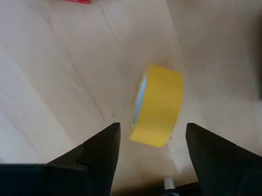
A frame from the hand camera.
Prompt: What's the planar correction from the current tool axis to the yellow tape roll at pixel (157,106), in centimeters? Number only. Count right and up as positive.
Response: (+0.2, +1.5)

